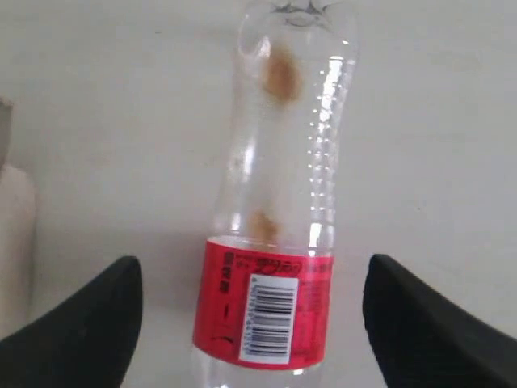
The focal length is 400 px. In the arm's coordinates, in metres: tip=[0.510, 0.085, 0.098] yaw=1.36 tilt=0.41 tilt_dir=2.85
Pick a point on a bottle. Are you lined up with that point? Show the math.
Bottle: pixel (275, 242)
Going straight down, the gripper lands at: (250, 259)
Offset right in the picture ≈ 0.015 m
Offset up in the picture ≈ 0.001 m
Picture right, in the arm's axes = (cos(yaw), sin(yaw)) = (cos(1.36), sin(1.36)) = (0.209, 0.978)
Picture up, in the arm's axes = (-sin(yaw), cos(yaw)) = (-0.978, 0.209)
Move = offset right · picture right + offset up · picture up = 0.015 · (0.209, 0.978) + 0.001 · (-0.978, 0.209) = (0.002, 0.015) m
Target = tip + move = (0.510, 0.085) + (0.002, 0.015) = (0.512, 0.100) m
Length of the move = √(0.002² + 0.015²) = 0.015 m
Lined up (within 0.02 m)? 0.015 < 0.02, so yes
